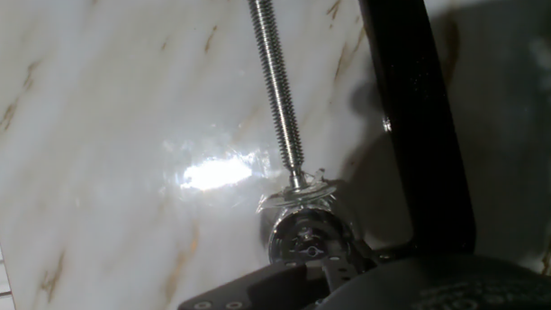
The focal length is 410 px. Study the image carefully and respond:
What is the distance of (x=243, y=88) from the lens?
32.5cm

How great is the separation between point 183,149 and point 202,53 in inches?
3.04

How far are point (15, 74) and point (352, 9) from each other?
27.2 centimetres

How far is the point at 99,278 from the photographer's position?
329 millimetres

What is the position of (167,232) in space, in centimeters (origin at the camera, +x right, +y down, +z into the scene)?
(-8.6, 6.2, 32.8)

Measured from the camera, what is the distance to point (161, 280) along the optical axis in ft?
1.079

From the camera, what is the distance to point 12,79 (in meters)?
0.325

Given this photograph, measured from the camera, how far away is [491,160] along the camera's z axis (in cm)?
32.7

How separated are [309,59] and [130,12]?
0.480ft

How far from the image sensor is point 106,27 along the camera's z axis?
324mm

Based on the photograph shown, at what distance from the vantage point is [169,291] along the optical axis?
1.080ft

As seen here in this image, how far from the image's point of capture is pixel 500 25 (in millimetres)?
324

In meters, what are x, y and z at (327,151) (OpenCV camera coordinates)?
(0.042, -0.003, 0.326)

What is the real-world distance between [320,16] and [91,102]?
0.635 feet

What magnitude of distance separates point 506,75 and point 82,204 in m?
0.353

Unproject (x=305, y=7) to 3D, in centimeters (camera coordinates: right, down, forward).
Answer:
(2.4, -11.6, 32.3)

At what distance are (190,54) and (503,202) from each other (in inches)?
10.91

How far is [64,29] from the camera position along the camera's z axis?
0.324 metres
